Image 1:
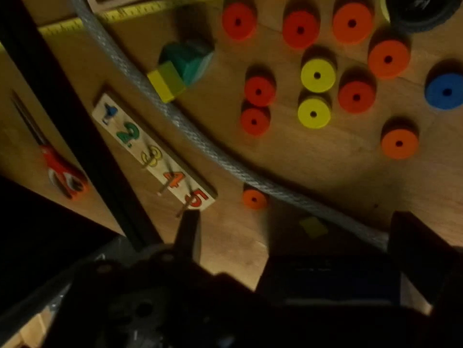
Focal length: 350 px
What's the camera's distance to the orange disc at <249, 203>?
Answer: ~507 millimetres
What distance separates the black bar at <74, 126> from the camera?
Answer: ~540 millimetres
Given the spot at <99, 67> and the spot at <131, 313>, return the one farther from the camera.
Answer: The spot at <99, 67>
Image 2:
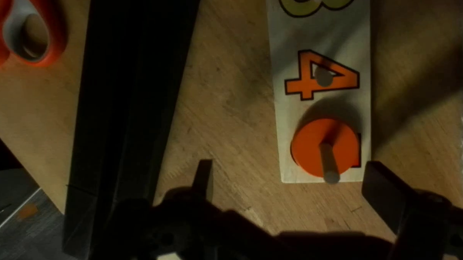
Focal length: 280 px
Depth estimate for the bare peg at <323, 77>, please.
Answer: ~163 millimetres
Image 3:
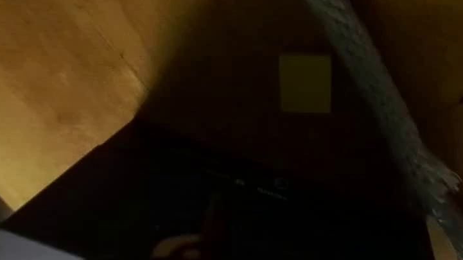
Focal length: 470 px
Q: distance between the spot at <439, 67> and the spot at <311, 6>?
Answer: ~73 millimetres
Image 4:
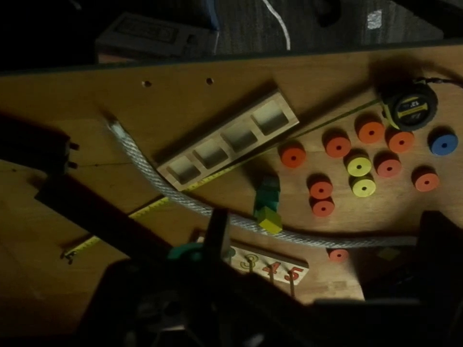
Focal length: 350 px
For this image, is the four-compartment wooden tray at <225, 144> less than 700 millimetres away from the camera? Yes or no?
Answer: Yes
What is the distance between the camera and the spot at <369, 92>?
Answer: ~449 millimetres
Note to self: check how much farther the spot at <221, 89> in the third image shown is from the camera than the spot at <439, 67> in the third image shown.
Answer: ~38 millimetres
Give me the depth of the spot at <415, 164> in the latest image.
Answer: ~511 millimetres
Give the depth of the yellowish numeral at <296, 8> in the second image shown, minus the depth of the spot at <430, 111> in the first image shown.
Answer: -196 millimetres
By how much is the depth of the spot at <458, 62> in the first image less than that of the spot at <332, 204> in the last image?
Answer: 232 millimetres
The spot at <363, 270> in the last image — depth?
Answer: ~668 millimetres
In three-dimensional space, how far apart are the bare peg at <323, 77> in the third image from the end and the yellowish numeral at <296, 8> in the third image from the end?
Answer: ~42 millimetres
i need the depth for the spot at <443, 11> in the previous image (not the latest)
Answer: ~223 millimetres
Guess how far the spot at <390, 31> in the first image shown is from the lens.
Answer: ~327 millimetres
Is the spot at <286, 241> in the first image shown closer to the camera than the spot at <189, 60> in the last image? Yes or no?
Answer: No
